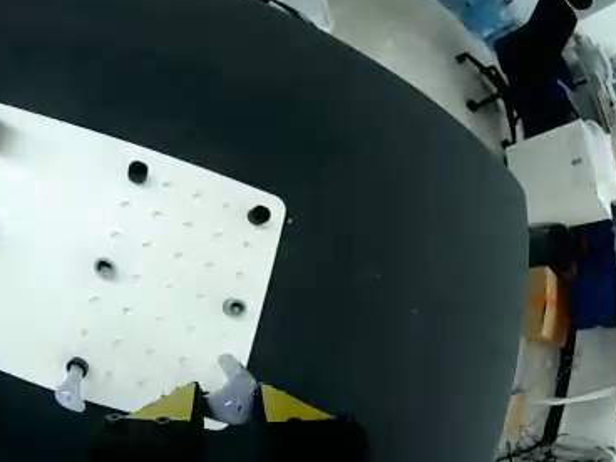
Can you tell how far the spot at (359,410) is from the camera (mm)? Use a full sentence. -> The range from the camera to the spot at (359,410) is 254 mm.
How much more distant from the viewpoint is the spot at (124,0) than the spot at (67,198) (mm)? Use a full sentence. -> From the viewpoint, the spot at (124,0) is farther than the spot at (67,198) by approximately 47 mm.
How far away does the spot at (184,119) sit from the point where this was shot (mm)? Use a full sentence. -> The range from the camera to the spot at (184,119) is 225 mm.
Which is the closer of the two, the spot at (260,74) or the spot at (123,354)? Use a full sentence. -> Weighing the spot at (260,74) against the spot at (123,354) for camera distance, the nearer is the spot at (123,354).
